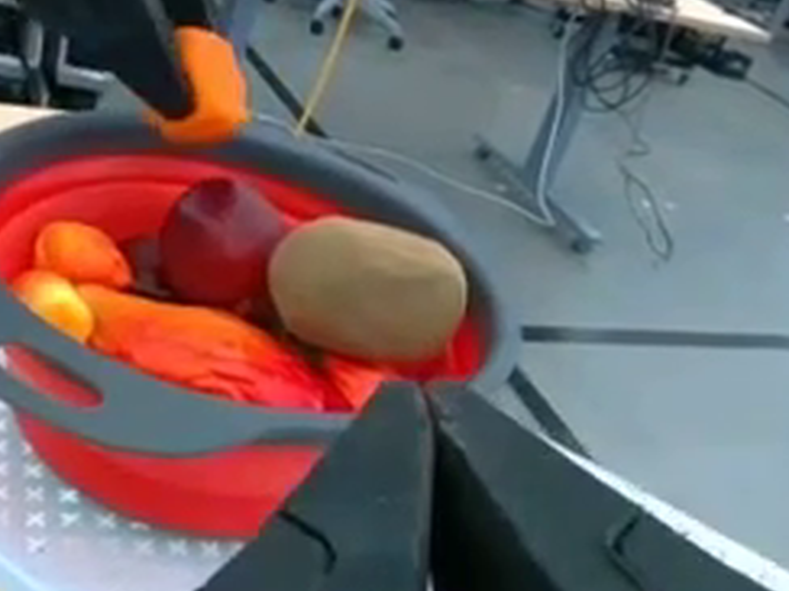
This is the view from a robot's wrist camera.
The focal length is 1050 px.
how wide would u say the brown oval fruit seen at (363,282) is I'd put it at 44 mm.
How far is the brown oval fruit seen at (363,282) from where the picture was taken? The brown oval fruit seen at (363,282) sits about 354 mm away.
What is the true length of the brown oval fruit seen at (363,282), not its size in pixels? 68 mm.
